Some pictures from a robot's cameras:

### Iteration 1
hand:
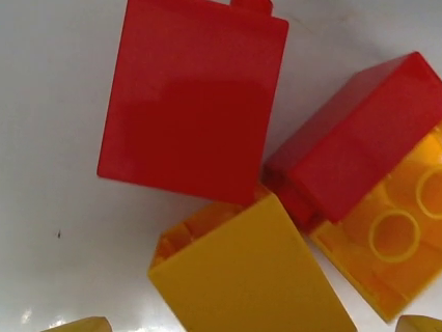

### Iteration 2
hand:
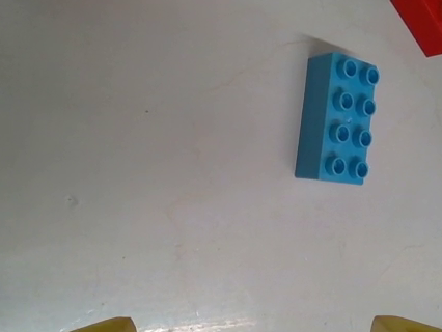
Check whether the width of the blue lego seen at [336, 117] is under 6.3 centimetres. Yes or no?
yes
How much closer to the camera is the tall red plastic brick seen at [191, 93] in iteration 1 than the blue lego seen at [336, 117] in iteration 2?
12.2 centimetres
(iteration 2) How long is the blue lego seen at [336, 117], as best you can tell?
6.4 centimetres
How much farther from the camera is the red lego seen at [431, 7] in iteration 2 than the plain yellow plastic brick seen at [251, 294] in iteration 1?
14.7 centimetres
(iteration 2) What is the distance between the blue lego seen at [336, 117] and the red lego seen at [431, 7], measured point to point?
9.9 centimetres
